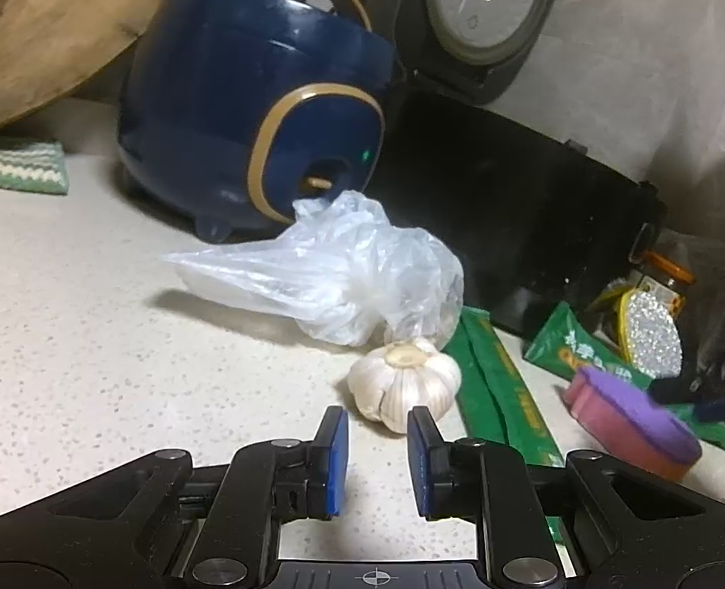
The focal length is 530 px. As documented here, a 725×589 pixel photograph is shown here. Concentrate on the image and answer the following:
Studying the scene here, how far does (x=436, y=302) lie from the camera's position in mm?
292

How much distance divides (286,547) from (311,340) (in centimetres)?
15.3

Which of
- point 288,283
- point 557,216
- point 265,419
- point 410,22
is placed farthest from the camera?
point 410,22

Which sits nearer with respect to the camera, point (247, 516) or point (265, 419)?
point (247, 516)

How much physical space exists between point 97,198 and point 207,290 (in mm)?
191

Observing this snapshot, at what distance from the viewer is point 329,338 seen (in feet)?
0.943

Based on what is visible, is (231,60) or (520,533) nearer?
(520,533)

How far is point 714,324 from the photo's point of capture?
1.471ft

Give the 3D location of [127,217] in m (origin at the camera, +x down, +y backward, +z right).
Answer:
(-0.056, -0.358, -0.174)

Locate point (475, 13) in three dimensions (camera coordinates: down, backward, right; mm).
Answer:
(-344, -566, 137)

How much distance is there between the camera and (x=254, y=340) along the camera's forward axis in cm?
27.9

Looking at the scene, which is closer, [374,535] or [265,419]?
[374,535]

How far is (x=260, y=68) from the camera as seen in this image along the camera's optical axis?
0.312 meters

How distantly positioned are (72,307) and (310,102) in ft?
0.634

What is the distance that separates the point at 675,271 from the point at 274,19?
1.584 ft

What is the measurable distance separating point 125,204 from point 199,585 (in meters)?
0.381

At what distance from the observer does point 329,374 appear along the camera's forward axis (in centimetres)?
27.7

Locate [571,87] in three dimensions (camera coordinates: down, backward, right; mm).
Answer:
(-300, -678, 302)

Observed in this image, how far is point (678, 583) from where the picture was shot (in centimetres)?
5.1

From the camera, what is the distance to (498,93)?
0.666 meters

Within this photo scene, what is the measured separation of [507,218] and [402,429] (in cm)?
24.8

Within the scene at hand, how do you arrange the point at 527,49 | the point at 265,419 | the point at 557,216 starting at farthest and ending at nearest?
1. the point at 527,49
2. the point at 557,216
3. the point at 265,419

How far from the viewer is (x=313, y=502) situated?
0.096 metres
